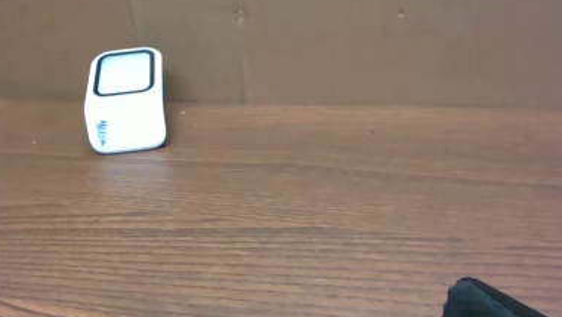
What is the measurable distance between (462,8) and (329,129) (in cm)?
19.9

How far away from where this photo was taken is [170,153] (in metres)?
0.534

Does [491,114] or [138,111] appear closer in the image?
[138,111]

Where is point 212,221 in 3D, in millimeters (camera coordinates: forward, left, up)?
(425, 62, -55)

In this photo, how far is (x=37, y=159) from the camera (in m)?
0.534

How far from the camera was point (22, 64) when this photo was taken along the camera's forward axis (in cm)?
69.2

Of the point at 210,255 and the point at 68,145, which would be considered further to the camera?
the point at 68,145

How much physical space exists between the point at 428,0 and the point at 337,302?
37.0cm

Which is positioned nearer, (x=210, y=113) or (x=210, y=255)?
(x=210, y=255)

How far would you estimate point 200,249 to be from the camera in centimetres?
39.2

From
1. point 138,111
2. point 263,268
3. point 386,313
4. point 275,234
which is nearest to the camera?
point 386,313

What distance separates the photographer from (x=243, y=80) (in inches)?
25.26

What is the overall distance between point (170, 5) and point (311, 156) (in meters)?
0.276

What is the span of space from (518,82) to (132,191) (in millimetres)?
453

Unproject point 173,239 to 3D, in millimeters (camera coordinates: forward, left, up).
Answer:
(403, 91, -68)

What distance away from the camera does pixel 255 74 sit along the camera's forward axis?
2.079 feet

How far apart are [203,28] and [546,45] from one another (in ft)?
1.303

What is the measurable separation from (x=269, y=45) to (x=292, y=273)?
0.334m

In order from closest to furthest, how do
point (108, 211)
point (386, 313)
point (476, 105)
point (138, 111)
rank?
point (386, 313) < point (108, 211) < point (138, 111) < point (476, 105)

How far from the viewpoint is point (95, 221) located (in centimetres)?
42.8

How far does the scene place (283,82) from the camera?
24.87 inches

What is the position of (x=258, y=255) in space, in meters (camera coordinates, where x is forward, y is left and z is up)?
(0.386, 0.019, -0.076)

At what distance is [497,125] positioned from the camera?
56.5cm
